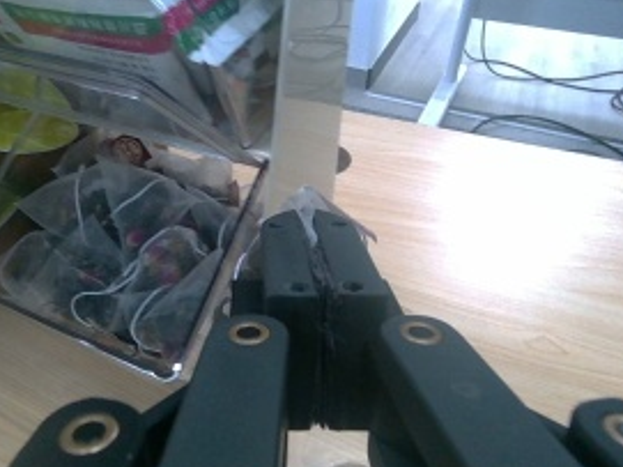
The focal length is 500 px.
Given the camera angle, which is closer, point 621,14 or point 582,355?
point 582,355

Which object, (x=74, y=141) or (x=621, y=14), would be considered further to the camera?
(x=621, y=14)

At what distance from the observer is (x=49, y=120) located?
10.46 inches

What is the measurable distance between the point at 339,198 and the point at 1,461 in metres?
0.265

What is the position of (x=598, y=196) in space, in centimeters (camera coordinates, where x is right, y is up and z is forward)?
(21.4, 2.8, 39.5)

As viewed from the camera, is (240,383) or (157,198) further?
(157,198)

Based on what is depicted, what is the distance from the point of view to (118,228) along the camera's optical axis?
25.0 cm

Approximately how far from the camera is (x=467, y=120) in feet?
5.547

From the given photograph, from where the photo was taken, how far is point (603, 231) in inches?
14.41

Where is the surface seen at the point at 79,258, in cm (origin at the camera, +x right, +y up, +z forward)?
(-11.7, -1.3, 24.2)

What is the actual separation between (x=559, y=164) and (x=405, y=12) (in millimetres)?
1993

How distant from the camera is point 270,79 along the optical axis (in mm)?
184

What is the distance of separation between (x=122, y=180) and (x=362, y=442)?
0.576ft

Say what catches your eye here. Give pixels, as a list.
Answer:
- tea bag [304,208]

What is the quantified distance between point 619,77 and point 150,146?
210.8 centimetres

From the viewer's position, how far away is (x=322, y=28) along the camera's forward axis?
183mm

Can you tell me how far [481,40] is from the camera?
6.880ft

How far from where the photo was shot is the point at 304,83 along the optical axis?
0.621ft
